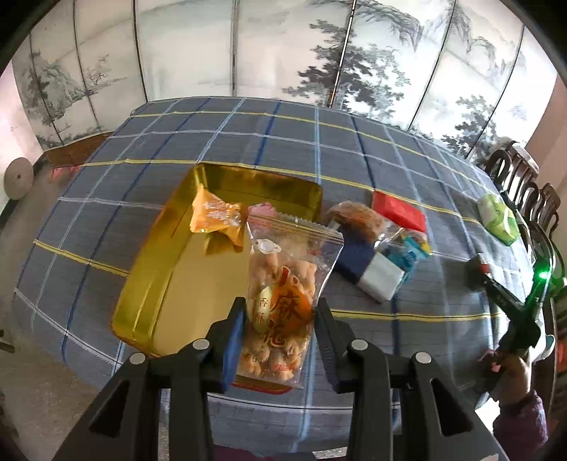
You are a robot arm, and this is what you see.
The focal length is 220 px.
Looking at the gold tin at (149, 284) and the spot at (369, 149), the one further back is the spot at (369, 149).
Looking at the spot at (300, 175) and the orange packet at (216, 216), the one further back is the spot at (300, 175).
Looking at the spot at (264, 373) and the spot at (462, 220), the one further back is the spot at (462, 220).
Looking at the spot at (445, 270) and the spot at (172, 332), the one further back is the spot at (445, 270).
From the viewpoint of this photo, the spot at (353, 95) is 82.1cm away.
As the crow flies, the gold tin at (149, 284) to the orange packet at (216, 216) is 11.3cm.
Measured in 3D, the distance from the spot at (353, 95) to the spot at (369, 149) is 66.2cm.
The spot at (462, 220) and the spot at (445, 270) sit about 17.0cm from each other.
